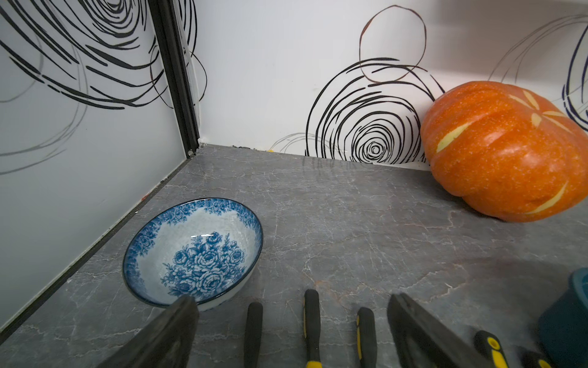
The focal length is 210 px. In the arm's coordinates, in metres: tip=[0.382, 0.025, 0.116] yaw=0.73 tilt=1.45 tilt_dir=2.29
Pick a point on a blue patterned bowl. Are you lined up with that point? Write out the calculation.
Blue patterned bowl: at (190, 251)
Where the gripper would land, going straight down: below the picture
Offset right in the picture ≈ -0.105 m
Offset up in the picture ≈ 0.101 m
Picture right, in the arm's axes = (cos(yaw), sin(yaw)) = (cos(0.73), sin(0.73)) = (0.745, 0.667)
Picture up, in the arm's axes = (-sin(yaw), cos(yaw)) = (-0.667, 0.745)
Move = offset right × picture right + offset up × picture up = -0.105 × (0.745, 0.667) + 0.101 × (-0.667, 0.745) = (-0.146, 0.005) m
Target = tip + move = (0.382, 0.025) + (-0.146, 0.005) = (0.236, 0.030) m
Length of the move = √((-0.146)² + 0.005²) = 0.146 m
Lined up (within 0.02 m)? 0.146 ≥ 0.02, so no
